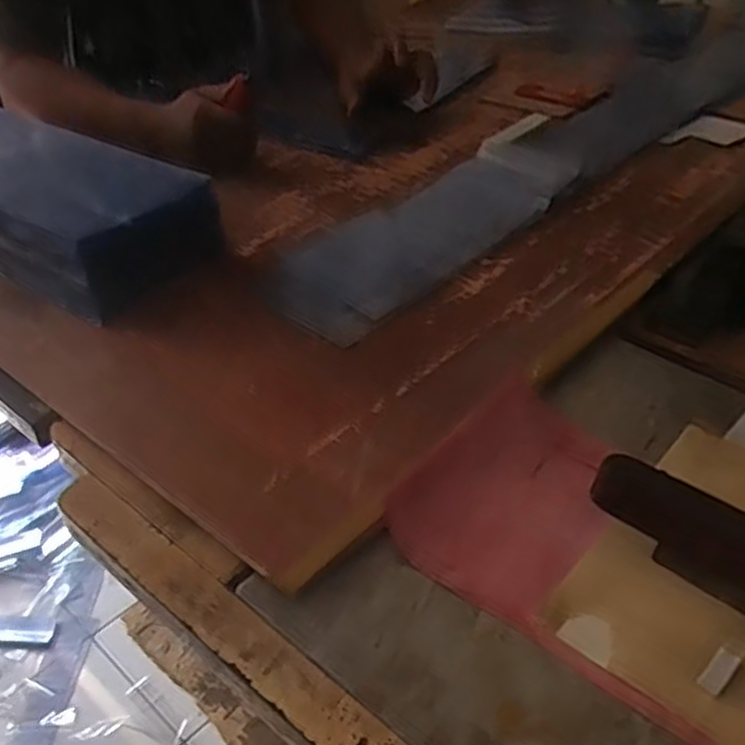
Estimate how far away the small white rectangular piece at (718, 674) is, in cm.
40.6
